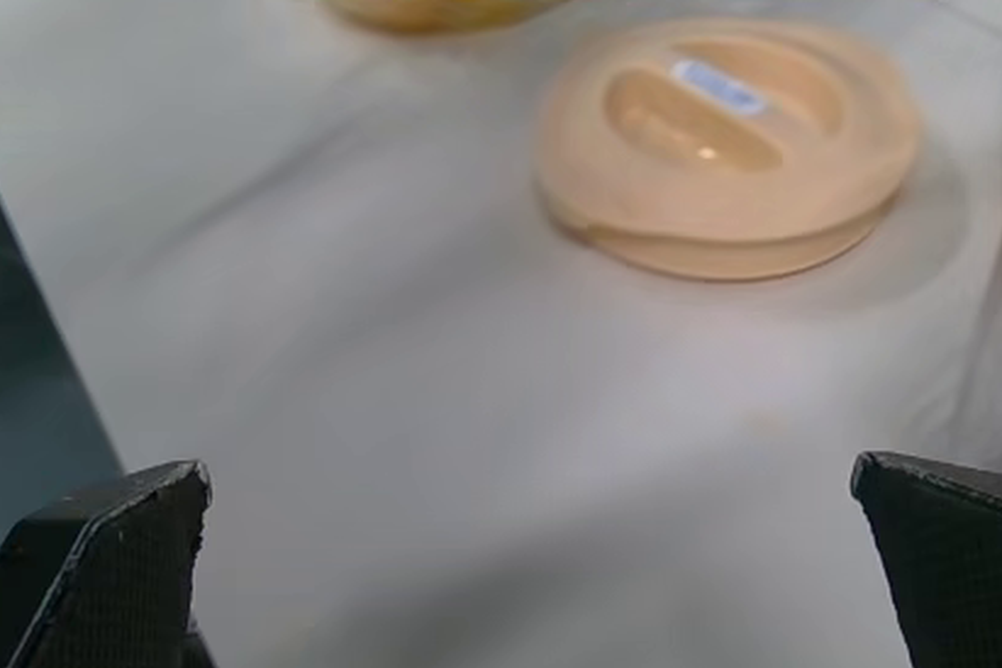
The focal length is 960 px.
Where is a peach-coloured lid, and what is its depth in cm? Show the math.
Location: (722, 149)
Edges: (540, 149), (917, 149)
Span in pixels = 917 - 540 = 377 px
True span: about 13.0 cm
Distance = focal length * true span / span in pixels = 960 * 13.0 / 377 = 33.1 cm
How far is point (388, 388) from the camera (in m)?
0.309
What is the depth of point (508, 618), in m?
0.254
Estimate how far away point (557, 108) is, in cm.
36.3
